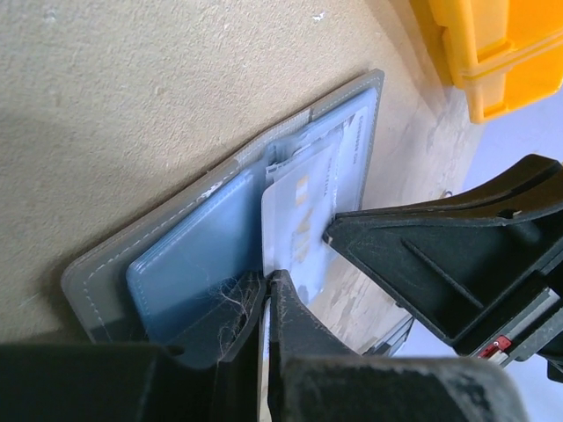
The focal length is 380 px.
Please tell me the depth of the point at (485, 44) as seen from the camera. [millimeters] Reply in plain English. Looking through the camera, the point at (485, 44) is about 202 mm away.
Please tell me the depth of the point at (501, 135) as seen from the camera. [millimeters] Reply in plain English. Looking through the camera, the point at (501, 135) is about 634 mm away.
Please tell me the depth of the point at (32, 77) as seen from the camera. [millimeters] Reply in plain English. Looking through the camera, the point at (32, 77) is about 70 mm away.
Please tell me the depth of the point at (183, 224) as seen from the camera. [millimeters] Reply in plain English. Looking through the camera, the point at (183, 224) is about 110 mm away.
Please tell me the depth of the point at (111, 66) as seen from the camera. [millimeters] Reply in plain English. Looking through the camera, the point at (111, 66) is about 81 mm away.
